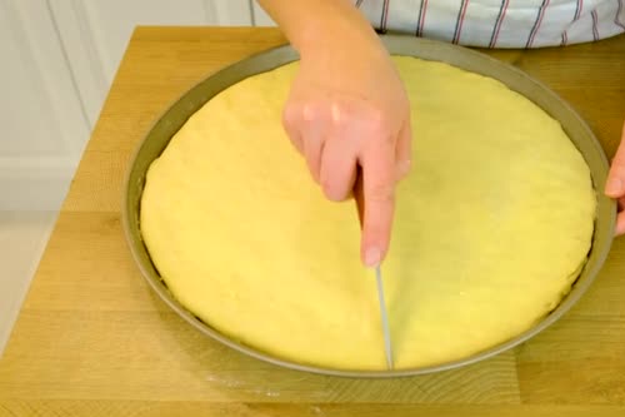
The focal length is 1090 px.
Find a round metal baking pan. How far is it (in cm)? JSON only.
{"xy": [393, 46], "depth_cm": 95.8}
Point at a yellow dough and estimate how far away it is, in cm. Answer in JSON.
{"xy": [309, 246], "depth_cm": 79.8}
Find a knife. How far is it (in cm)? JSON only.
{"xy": [376, 271], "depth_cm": 73.1}
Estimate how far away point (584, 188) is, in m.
0.850
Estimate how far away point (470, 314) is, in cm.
76.2
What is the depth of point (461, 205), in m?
0.830
